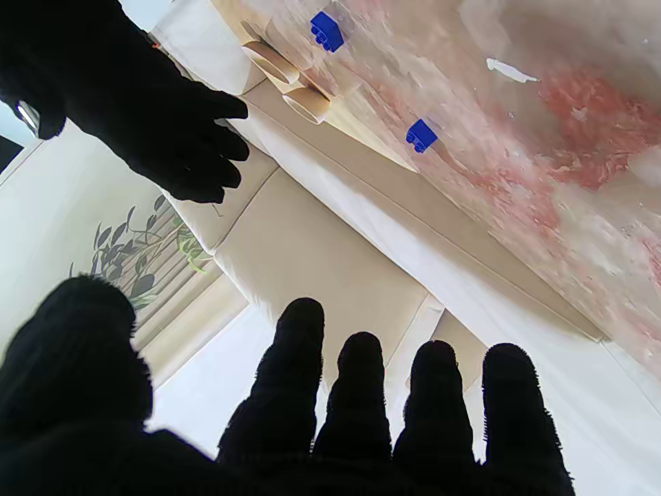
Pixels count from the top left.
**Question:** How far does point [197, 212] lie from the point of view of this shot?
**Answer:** 71.3 centimeters

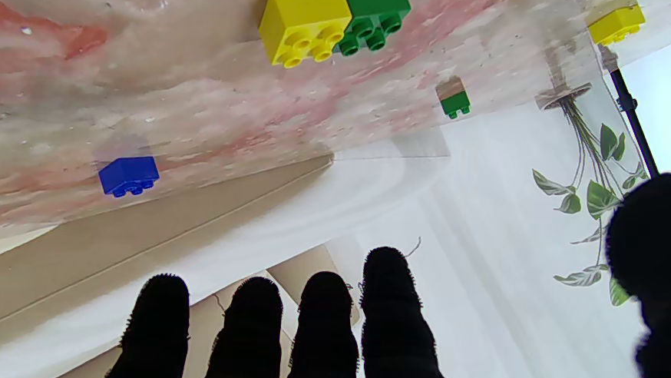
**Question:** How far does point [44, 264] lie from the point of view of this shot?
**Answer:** 41.5 centimeters

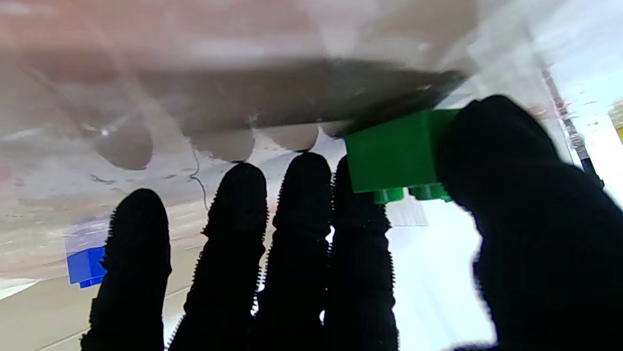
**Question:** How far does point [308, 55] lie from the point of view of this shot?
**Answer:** 6.3 centimeters

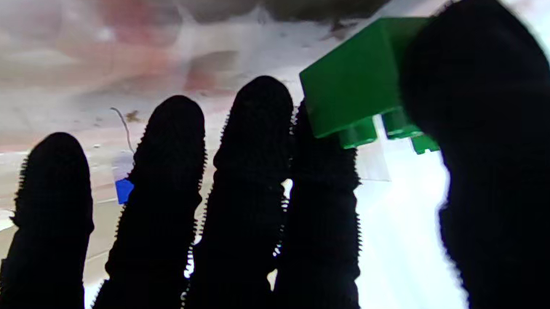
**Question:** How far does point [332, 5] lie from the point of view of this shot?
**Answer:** 9.7 centimeters

